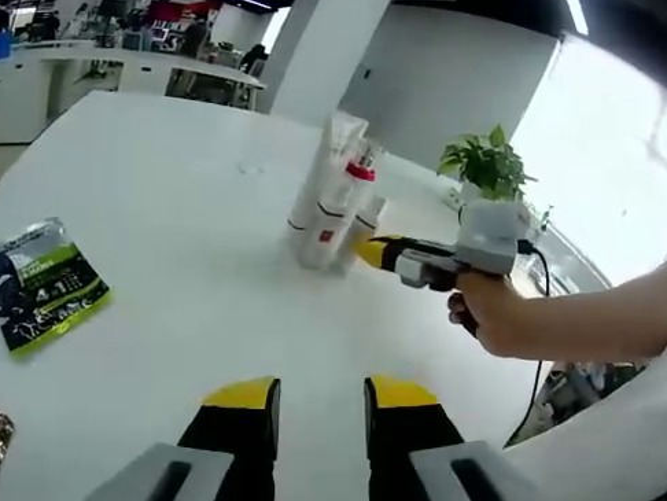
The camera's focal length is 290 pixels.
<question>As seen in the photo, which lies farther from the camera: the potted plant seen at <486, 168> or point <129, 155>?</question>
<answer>the potted plant seen at <486, 168></answer>
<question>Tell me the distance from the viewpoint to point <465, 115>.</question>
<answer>235.3 centimetres</answer>
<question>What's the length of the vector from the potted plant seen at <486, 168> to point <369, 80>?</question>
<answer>290.5 centimetres</answer>
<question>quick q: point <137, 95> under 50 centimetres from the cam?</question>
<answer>nope</answer>
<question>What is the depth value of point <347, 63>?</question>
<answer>250.0 centimetres</answer>
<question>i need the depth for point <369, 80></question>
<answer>318.8 centimetres</answer>
